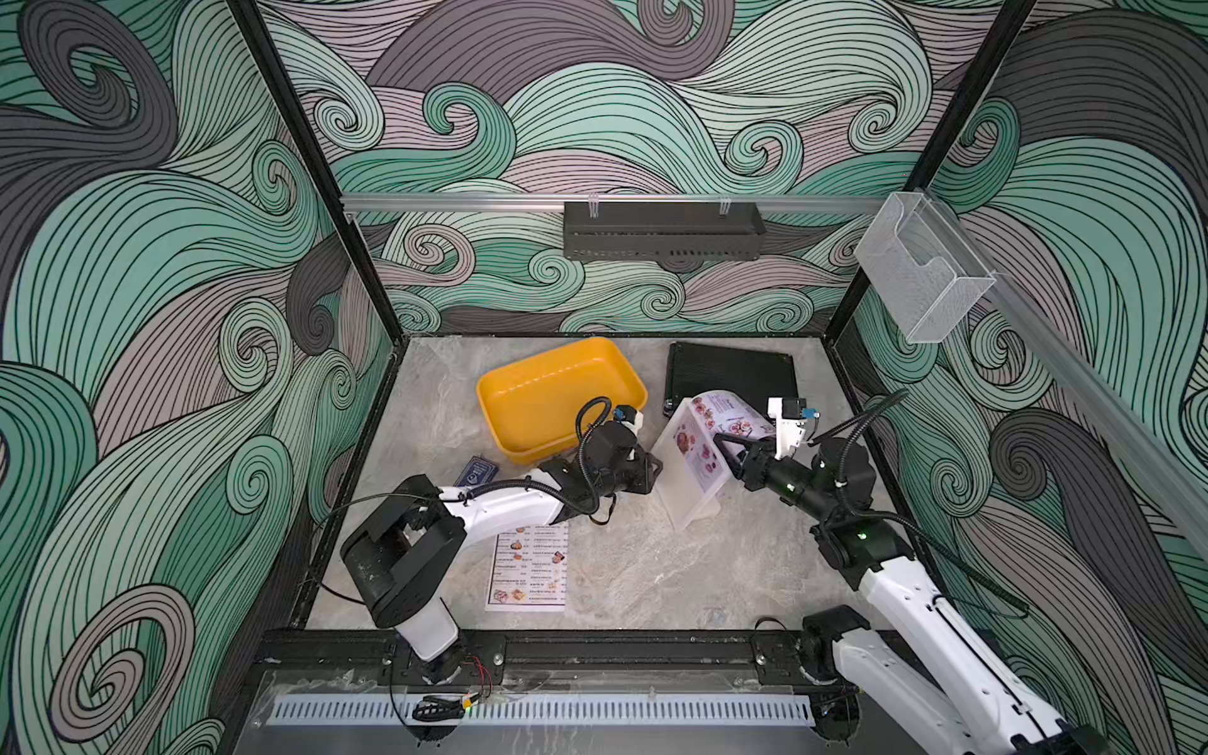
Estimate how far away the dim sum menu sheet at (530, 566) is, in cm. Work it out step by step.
Endpoints: (491, 566), (568, 566)
Actual size ~ 14.4 cm
Size in pixels = 568 - 491 = 77 px
Focal length ~ 460 px
Distance from the camera = focal length * actual size / size in pixels = 460 * 14.4 / 77 = 86.0 cm
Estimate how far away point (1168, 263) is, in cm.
54.2
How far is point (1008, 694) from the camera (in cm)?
42.1
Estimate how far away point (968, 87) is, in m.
0.80
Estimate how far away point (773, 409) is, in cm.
67.8
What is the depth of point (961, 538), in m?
0.85
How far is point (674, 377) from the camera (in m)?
1.07
